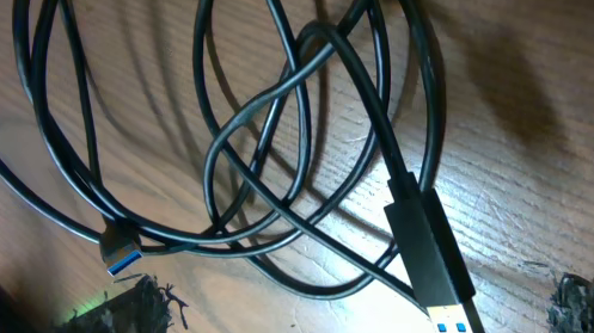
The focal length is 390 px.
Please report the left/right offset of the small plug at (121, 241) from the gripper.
Left 0.096 metres.

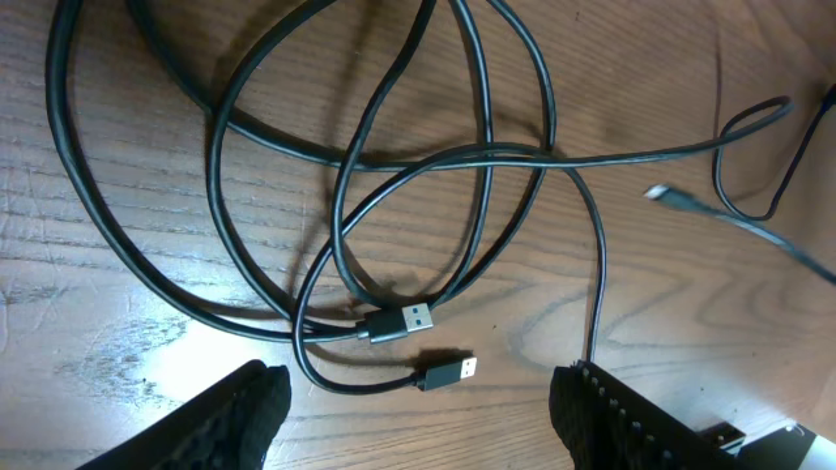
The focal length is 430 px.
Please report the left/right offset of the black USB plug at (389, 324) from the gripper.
Left 0.014 metres.

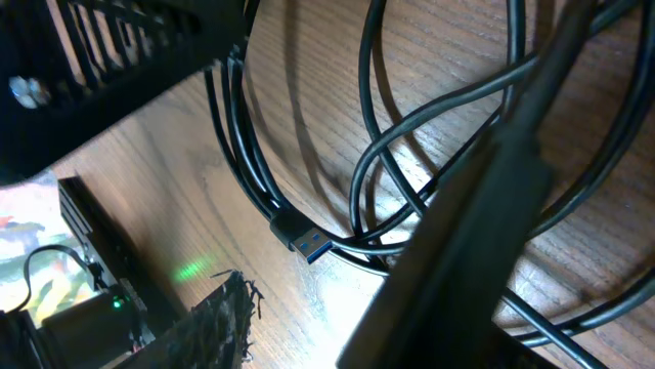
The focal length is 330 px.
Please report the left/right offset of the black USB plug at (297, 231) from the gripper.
Left 0.011 metres.

